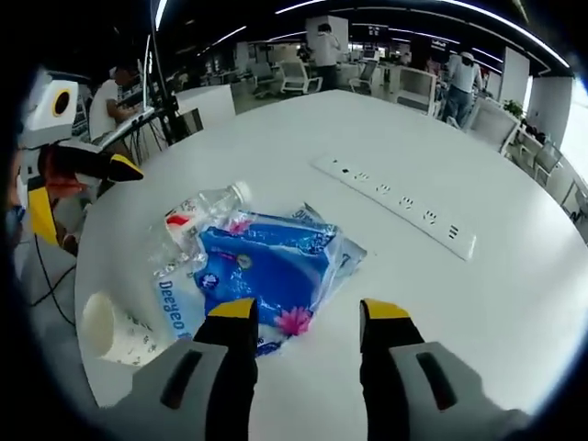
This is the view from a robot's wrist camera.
Of the power strip @ (396, 202) and the point at (299, 333), the more remote from the camera is the power strip @ (396, 202).
The distance from the camera to the point at (380, 148) exceeds that to the point at (297, 310) by 23 centimetres.
From the viewpoint, the point at (242, 109) is farther than the point at (280, 214) by approximately 285 centimetres.
Depth-wise, the point at (331, 62) exceeds the point at (418, 165) by 217 centimetres.
The straight-line distance between the power strip @ (396, 202) and the tissue pack @ (266, 262) is 20 centimetres.
In this image, the depth of the tissue pack @ (266, 262) is roughly 16 centimetres.
